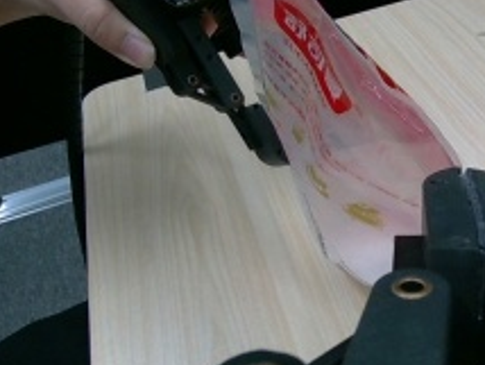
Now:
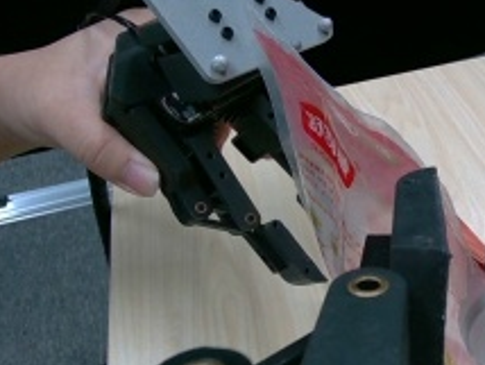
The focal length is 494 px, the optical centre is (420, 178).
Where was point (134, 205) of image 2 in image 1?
[104, 144]
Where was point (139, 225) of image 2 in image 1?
[110, 159]
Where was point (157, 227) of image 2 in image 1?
[127, 157]
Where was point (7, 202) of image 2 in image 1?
[2, 203]
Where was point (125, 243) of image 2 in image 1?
[97, 175]
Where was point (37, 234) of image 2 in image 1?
[34, 230]
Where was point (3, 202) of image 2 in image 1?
out of view
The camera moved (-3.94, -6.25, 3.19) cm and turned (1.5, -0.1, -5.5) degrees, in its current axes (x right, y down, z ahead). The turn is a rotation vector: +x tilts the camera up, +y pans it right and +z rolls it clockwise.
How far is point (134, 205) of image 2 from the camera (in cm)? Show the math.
In image 1: (104, 144)
Lens distortion: small
Corrected for the turn = (104, 144) rotated by (-1.5, 0.1, 5.5) degrees = (110, 127)
Disparity in y = 127 - 205 = -78 px
Pixels from centre = 127 - 178 = -51 px
Depth = (focal length * move down - pixels from centre * move ahead) / disparity = (494 * (-6.25) - (-51) * 3.19) / (-78) = (-3087.5 - (-162.69)) / (-78) = -2924.81 / (-78) = 37.5 cm
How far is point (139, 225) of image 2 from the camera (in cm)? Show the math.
In image 1: (110, 159)
Lens distortion: small
Corrected for the turn = (110, 159) rotated by (-1.5, 0.1, 5.5) degrees = (114, 142)
Disparity in y = 142 - 225 = -83 px
Pixels from centre = 142 - 178 = -36 px
Depth = (focal length * move down - pixels from centre * move ahead) / disparity = (494 * (-6.25) - (-36) * 3.19) / (-83) = (-3087.5 - (-114.84)) / (-83) = -2972.66 / (-83) = 35.8 cm
